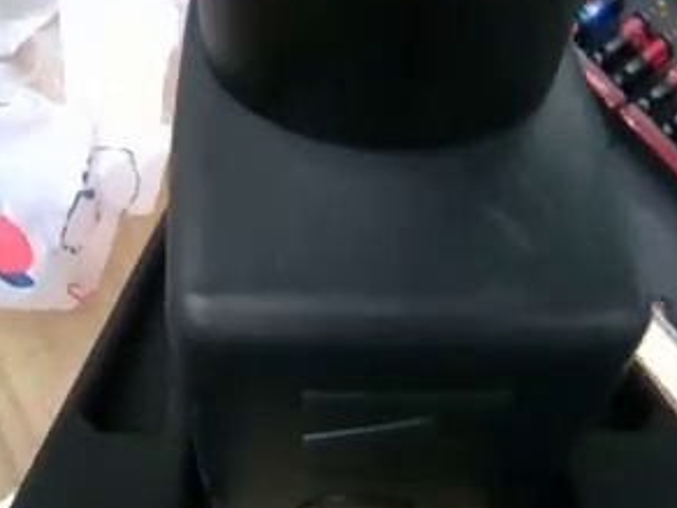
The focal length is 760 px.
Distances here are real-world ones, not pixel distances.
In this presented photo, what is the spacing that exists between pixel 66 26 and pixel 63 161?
0.402 feet

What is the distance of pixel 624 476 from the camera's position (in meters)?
0.08

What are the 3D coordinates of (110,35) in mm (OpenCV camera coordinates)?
(-117, -112, 381)

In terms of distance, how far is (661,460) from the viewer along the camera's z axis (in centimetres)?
8.1

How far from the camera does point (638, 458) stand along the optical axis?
8.1 centimetres

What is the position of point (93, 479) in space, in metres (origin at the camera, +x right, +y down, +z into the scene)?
(-0.024, 0.022, 0.073)

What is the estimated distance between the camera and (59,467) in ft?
0.24

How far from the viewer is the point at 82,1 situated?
1.269ft

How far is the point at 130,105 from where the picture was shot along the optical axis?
36.3 centimetres

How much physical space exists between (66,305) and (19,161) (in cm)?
6.7

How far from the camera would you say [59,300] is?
312mm

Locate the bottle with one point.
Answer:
(406, 168)

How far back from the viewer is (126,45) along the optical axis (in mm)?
377
